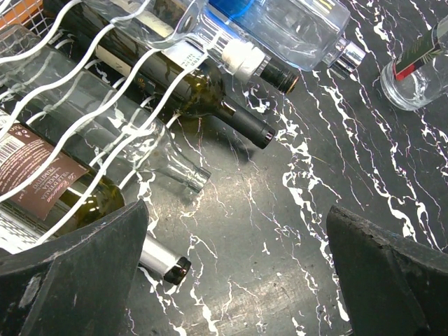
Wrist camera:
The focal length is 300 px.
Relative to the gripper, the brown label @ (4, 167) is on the left.
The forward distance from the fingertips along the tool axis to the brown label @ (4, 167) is 0.081 m.
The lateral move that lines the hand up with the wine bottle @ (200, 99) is 0.043 m left.
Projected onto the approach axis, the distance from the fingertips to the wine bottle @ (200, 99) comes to 0.205 m.
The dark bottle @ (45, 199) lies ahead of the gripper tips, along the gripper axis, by 0.062 m.
